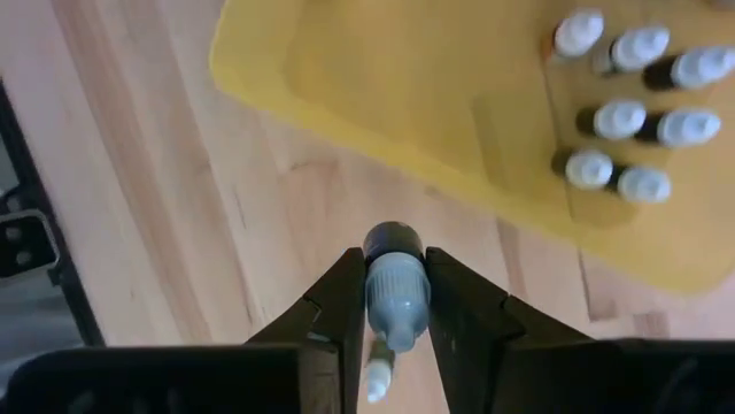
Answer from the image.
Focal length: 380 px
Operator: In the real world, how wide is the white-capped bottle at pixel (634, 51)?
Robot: 2 cm
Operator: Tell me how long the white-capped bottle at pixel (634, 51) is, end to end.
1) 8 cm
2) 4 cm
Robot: 2) 4 cm
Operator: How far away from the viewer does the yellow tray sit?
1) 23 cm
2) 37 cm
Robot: 1) 23 cm
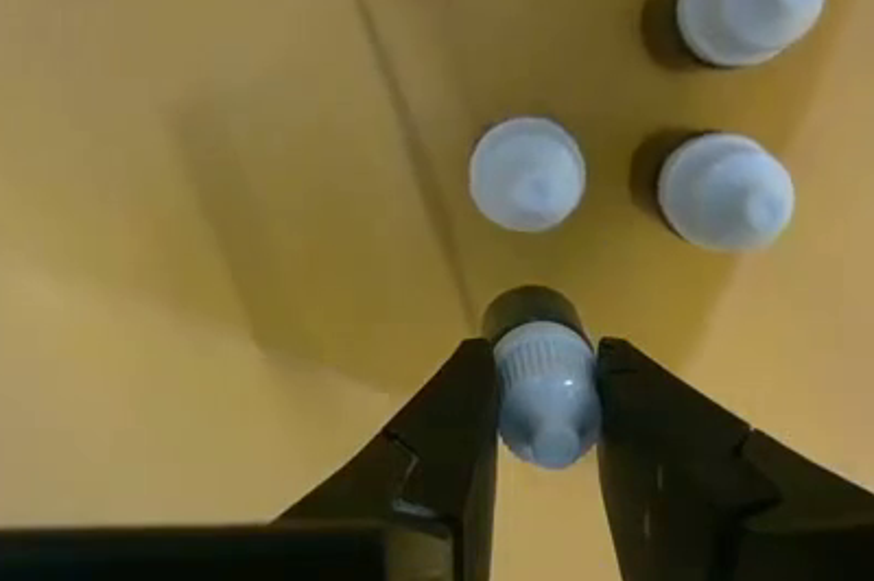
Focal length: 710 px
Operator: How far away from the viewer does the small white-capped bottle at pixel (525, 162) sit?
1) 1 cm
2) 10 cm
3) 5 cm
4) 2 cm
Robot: 2) 10 cm
